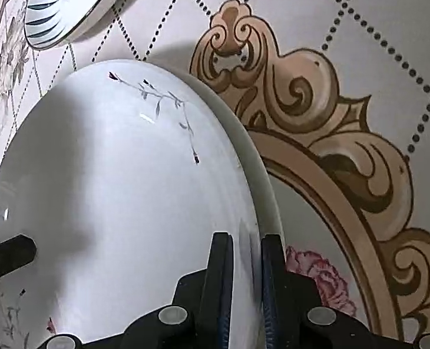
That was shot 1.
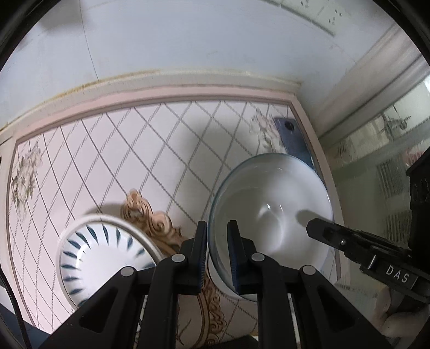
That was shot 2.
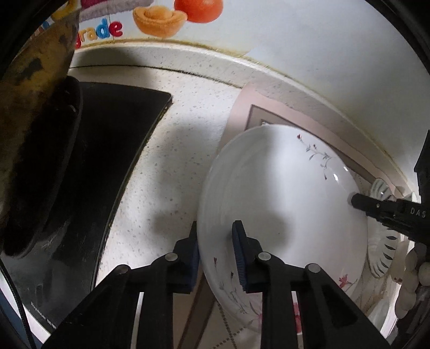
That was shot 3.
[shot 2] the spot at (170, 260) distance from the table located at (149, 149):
252 millimetres.
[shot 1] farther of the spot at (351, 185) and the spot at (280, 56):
The spot at (280, 56).
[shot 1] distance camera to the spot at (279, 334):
77 millimetres.
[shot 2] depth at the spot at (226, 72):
347 millimetres.
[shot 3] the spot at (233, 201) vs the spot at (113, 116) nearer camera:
The spot at (233, 201).
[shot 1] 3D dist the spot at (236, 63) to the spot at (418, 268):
133 millimetres.
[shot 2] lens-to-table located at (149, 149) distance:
289 millimetres.
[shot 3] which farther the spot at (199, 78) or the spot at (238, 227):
The spot at (199, 78).
